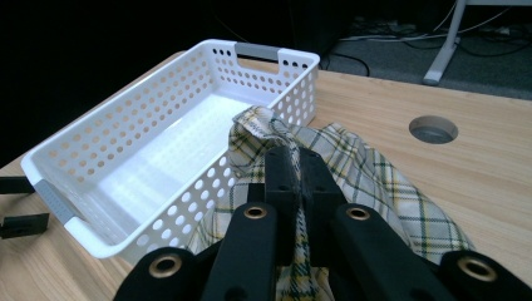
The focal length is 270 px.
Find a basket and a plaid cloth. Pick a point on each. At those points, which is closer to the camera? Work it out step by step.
Basket: at (129, 173), depth ≈ 36.2 cm
Plaid cloth: at (390, 187), depth ≈ 18.0 cm
Comparison: 18.0 < 36.2
Closer to the camera: plaid cloth
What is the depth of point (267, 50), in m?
0.357
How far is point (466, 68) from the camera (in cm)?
134.4
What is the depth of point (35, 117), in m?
1.103
